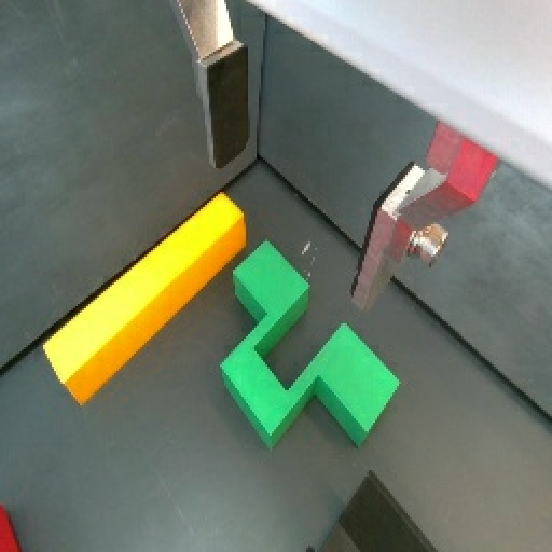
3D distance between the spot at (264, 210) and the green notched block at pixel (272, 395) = 18.8 centimeters
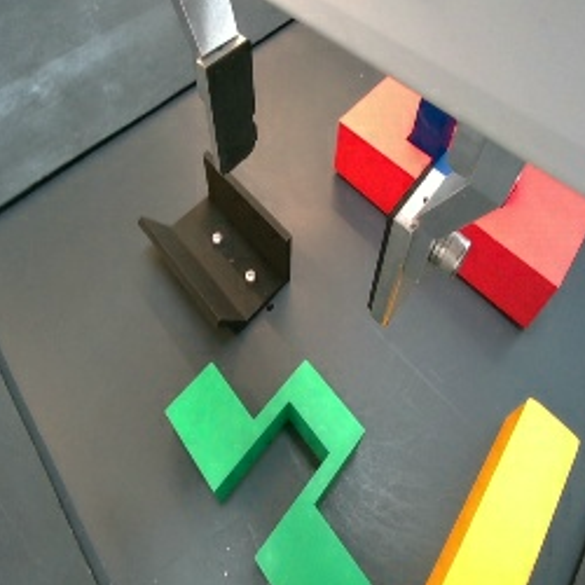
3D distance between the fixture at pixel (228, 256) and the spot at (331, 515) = 20.1 centimeters
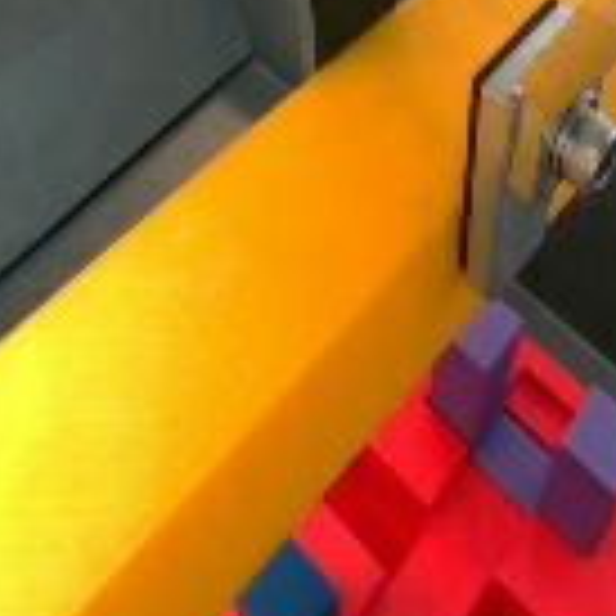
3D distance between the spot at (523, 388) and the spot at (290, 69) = 28.3 centimeters
